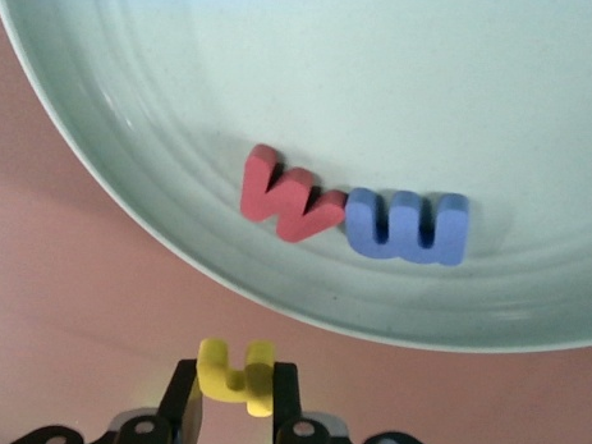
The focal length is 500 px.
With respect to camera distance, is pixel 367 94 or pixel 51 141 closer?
pixel 367 94

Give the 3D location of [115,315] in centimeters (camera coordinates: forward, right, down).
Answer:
(26.6, -9.9, 5.1)

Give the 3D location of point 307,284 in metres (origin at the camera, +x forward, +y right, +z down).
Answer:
(0.174, 0.004, 0.022)

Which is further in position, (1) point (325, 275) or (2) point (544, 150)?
(1) point (325, 275)

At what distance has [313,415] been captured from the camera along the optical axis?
132 millimetres

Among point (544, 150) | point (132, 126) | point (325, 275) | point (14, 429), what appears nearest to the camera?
point (544, 150)

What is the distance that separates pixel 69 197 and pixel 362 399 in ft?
0.57

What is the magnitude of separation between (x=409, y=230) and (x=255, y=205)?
0.05 meters

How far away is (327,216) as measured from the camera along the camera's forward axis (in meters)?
0.16

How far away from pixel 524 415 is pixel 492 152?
0.498 ft

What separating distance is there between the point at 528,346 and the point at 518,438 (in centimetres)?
12.0

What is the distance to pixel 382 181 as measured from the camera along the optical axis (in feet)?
0.50

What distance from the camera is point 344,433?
130 mm

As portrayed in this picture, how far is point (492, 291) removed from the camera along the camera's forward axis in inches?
6.44

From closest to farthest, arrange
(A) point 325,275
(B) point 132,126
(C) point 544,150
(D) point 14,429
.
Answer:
(C) point 544,150 → (B) point 132,126 → (A) point 325,275 → (D) point 14,429

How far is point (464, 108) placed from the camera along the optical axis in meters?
0.13

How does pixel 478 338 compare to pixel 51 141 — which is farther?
pixel 51 141

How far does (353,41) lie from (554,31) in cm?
4.5

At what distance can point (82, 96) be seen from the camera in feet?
0.46

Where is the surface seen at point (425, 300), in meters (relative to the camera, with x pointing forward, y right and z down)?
(0.171, 0.044, 0.026)

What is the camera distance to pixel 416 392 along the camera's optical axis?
0.24m

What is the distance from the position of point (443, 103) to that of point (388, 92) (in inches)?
0.56

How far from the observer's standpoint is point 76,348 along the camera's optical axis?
0.31m
